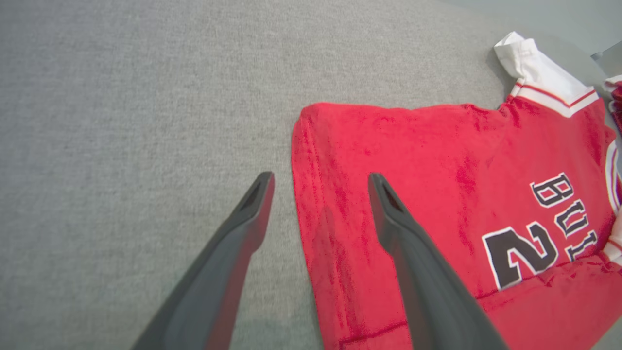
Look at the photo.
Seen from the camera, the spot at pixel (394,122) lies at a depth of 0.19 m.
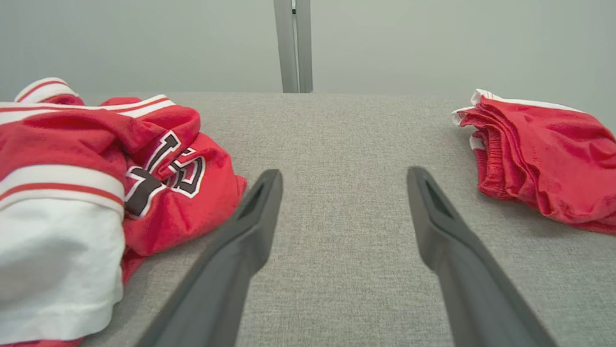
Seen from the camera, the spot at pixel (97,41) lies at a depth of 0.73 m.
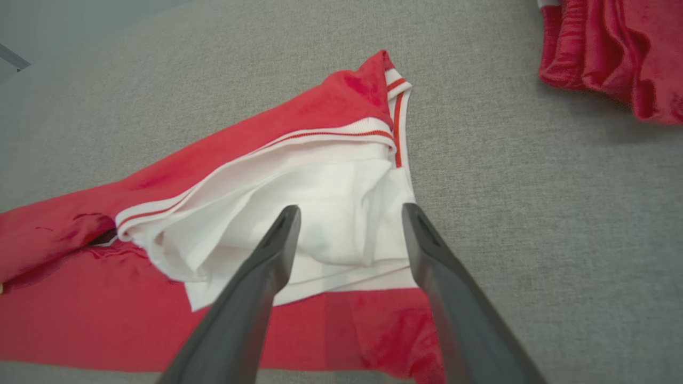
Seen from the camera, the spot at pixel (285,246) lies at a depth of 0.08 m.
